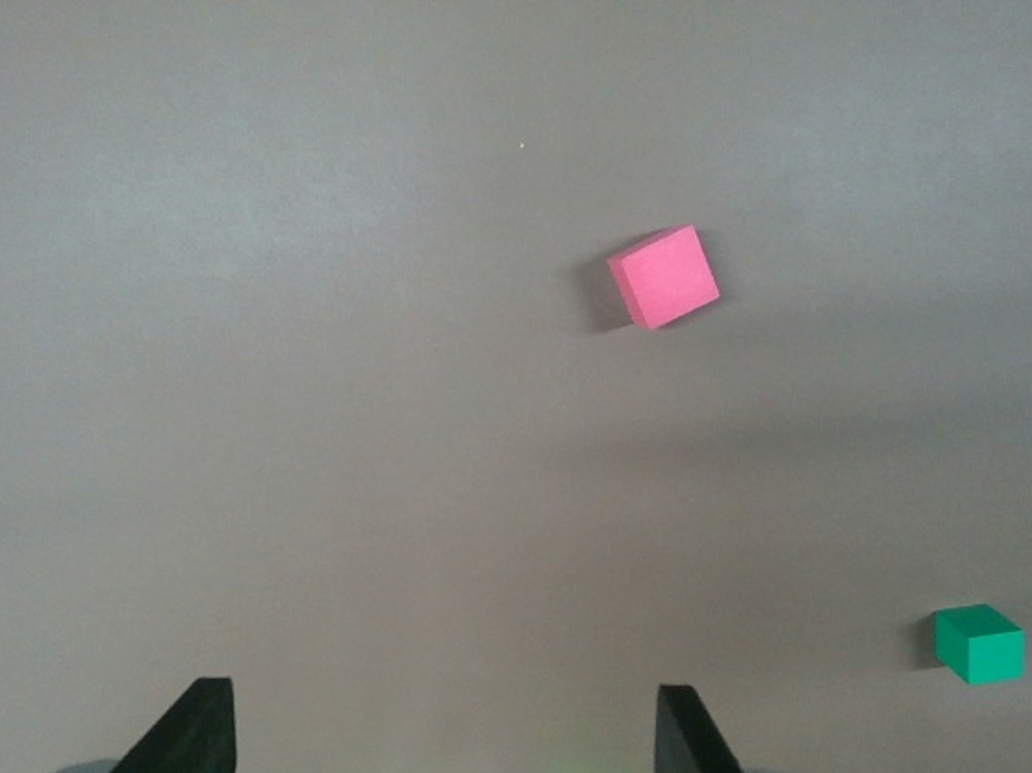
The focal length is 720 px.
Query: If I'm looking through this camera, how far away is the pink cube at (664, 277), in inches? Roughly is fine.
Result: ~21 in
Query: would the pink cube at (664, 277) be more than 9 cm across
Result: no
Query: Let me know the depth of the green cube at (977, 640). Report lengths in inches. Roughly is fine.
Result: ~25 in
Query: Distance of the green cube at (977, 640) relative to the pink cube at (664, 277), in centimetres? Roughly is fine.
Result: ~44 cm
